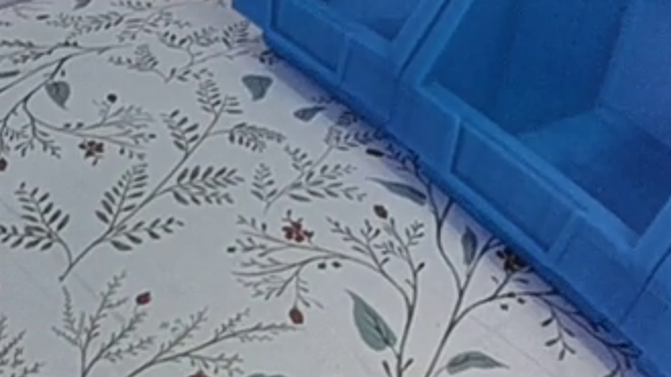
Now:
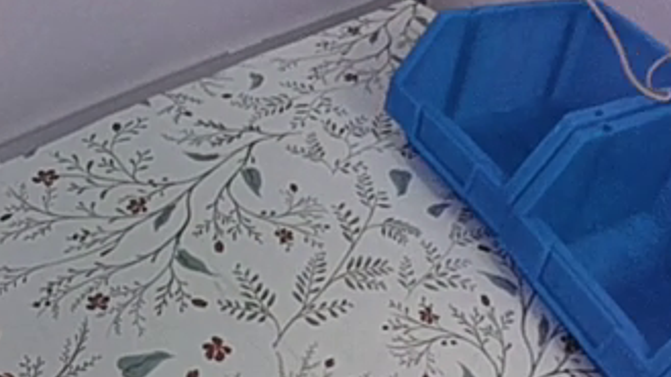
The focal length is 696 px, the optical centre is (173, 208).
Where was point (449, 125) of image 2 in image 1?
[312, 2]
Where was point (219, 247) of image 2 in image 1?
[0, 165]
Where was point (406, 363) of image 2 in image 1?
[264, 295]
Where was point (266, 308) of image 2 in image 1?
[54, 233]
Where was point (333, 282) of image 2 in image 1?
[156, 197]
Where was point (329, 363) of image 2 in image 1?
[142, 299]
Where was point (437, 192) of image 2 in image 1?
[307, 96]
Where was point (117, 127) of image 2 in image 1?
out of view
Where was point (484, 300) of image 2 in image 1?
[379, 211]
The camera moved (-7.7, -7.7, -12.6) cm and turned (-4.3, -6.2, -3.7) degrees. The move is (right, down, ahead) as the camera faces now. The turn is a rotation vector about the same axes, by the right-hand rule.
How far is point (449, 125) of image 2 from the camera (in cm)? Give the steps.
Same point in image 1: (312, 2)
Lens distortion: too large to triangulate
Estimated depth ≈ 48.1 cm
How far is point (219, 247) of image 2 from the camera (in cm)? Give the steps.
Same point in image 1: (0, 165)
Lens distortion: small
Without the rotation = (0, 165) rotated by (4.3, 6.2, 3.7) degrees = (82, 105)
Disparity in y = 105 - 247 = -142 px
Pixels from centre = 105 - 208 = -103 px
Depth = (focal length * move down - pixels from centre * move ahead) / disparity = (696 * (-7.7) - (-103) * (-12.6)) / (-142) = (-5359.2 - 1297.8) / (-142) = -6657 / (-142) = 46.9 cm
